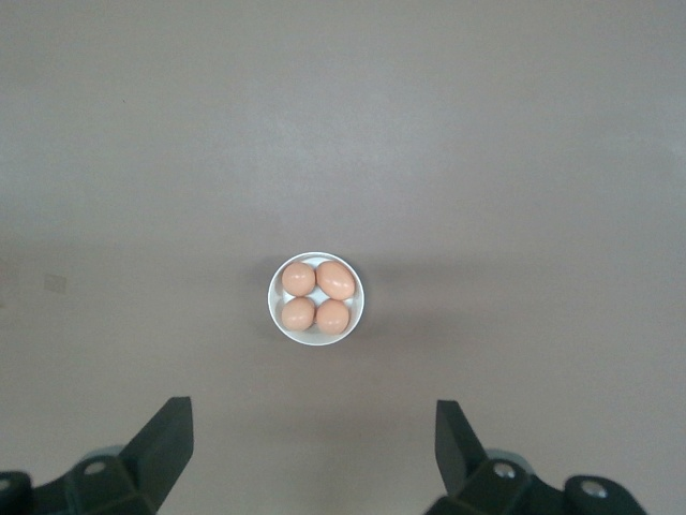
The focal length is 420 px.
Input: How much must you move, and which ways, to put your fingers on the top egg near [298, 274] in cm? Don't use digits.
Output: Four centimetres to the left; zero centimetres up; thirty-five centimetres forward
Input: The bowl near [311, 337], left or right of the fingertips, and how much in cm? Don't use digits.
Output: Three centimetres to the left
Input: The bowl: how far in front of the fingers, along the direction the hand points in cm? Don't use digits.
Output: Thirty-six centimetres
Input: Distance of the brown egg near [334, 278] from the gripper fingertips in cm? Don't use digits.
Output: Thirty-six centimetres
